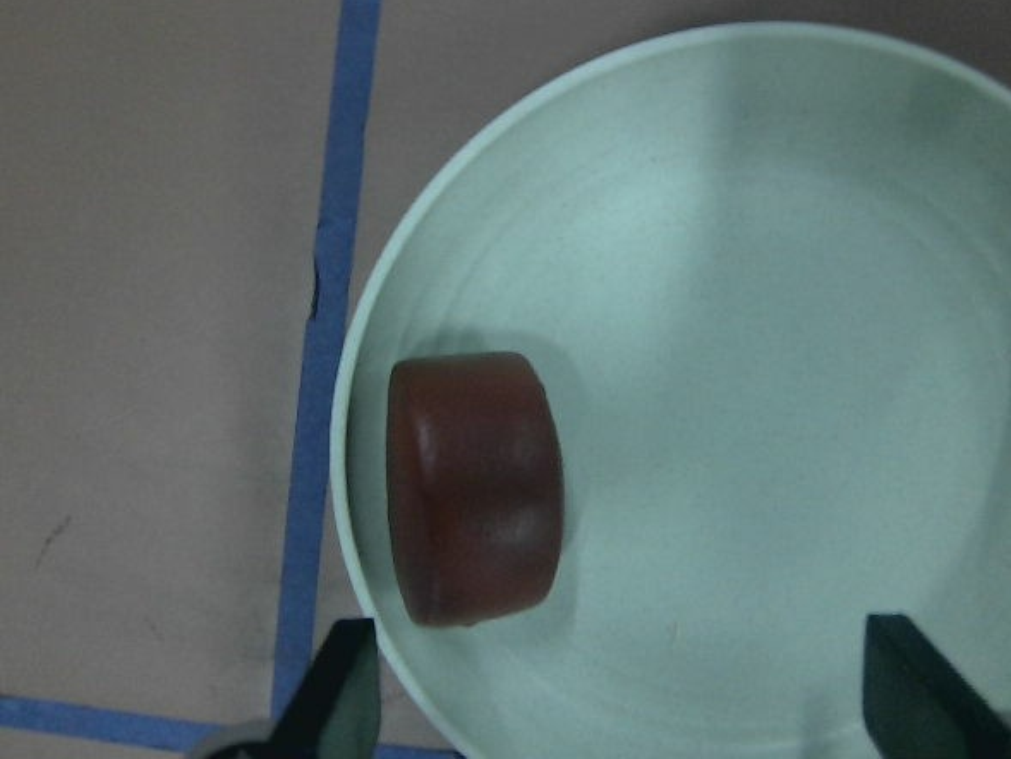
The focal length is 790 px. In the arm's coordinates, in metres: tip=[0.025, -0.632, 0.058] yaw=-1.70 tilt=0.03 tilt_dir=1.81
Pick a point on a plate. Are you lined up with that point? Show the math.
Plate: pixel (783, 256)
Spot straight below the gripper: (606, 546)
Error right in the picture ~ 0.045 m
Error up in the picture ~ 0.075 m
Picture right, in the arm's axes = (cos(yaw), sin(yaw)) = (cos(-1.70), sin(-1.70)) = (-0.129, -0.992)
Picture up, in the arm's axes = (-sin(yaw), cos(yaw)) = (0.992, -0.129)
Move = error right * picture right + error up * picture up = 0.045 * (-0.129, -0.992) + 0.075 * (0.992, -0.129) = (0.069, -0.054) m
Target = tip + move = (0.025, -0.632) + (0.069, -0.054) = (0.094, -0.686) m
Length of the move = sqrt(0.069**2 + (-0.054)**2) = 0.088 m
Lined up (within 0.02 m)? 0.088 >= 0.02, so no
